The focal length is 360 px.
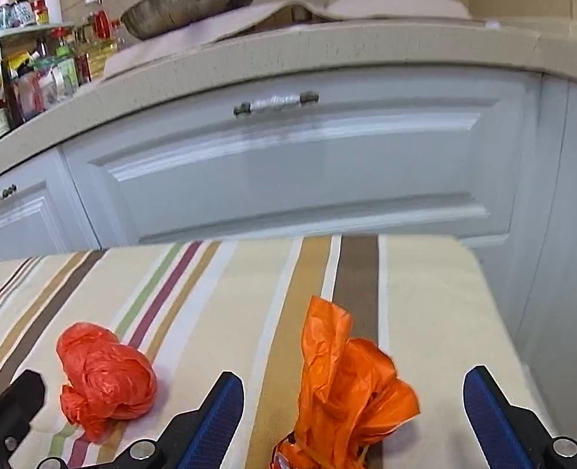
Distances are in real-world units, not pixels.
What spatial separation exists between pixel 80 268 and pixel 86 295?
0.066m

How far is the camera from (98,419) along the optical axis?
156 mm

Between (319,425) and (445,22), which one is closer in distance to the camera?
(319,425)

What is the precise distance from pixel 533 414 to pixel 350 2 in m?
0.688

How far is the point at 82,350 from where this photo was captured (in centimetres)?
16.3

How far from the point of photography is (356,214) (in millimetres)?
572

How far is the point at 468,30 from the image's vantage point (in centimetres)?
39.3

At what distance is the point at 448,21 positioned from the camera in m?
0.438

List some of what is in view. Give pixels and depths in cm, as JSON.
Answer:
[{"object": "cabinets", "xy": [301, 168], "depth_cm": 53.4}]

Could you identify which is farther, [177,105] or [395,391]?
[177,105]

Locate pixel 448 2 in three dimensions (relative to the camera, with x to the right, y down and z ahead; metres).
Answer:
(0.273, -0.458, 0.529)

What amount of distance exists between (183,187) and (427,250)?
1.372ft

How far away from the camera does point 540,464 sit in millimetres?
53

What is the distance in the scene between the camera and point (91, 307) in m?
0.274

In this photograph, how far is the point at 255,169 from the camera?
0.539 m

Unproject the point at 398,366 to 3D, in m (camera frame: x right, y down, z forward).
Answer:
(0.055, 0.067, 0.168)

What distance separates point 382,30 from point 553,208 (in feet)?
1.248

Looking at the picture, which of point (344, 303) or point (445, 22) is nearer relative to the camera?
point (344, 303)
